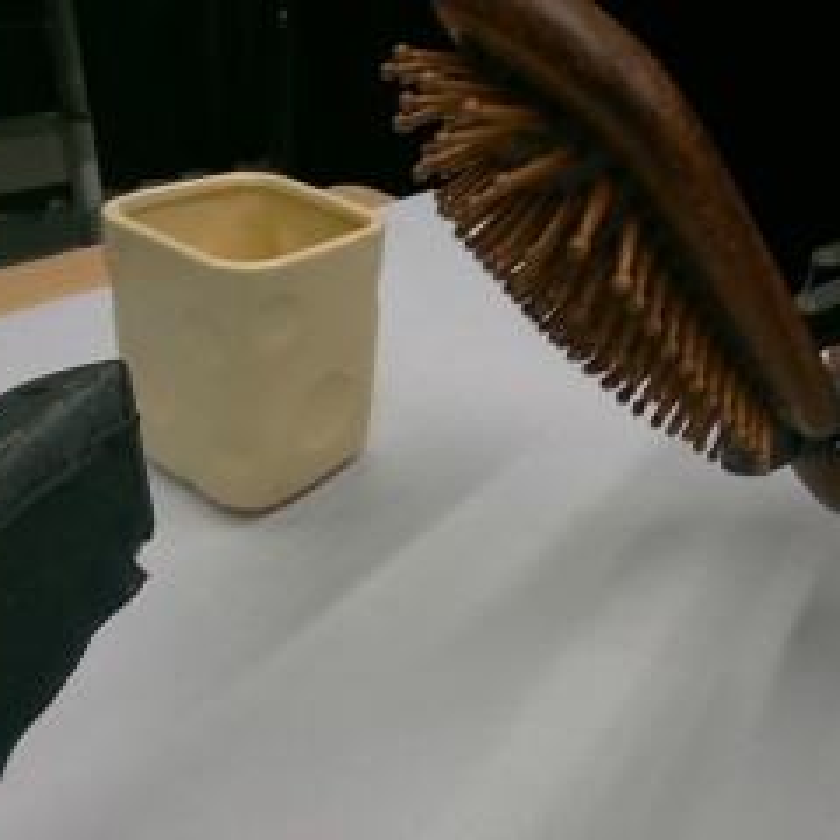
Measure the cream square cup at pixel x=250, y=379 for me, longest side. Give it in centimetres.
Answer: I'd guess 13.8 centimetres.
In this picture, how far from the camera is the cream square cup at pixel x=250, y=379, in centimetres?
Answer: It's roughly 26.1 centimetres from the lens.
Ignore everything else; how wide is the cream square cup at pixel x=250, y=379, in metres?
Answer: About 0.095 metres.
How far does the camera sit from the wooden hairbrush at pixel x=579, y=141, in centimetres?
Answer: That's 15.3 centimetres.
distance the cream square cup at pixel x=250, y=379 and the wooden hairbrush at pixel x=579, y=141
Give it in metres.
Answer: I get 0.152 metres.
